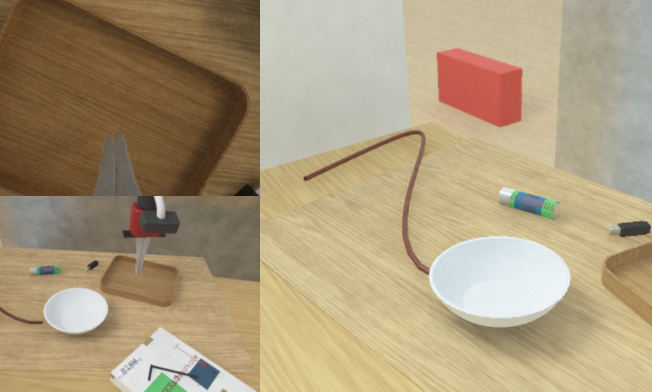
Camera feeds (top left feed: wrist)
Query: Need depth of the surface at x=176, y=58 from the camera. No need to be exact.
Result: 18 cm.
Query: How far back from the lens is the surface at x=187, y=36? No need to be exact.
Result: 18 cm.
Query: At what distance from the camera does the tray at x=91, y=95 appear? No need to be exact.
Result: 19 cm.
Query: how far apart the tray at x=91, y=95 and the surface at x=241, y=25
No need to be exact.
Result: 12 cm.
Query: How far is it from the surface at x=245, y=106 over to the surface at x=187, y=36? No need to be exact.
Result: 6 cm.
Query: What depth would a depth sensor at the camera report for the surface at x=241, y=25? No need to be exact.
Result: 18 cm.
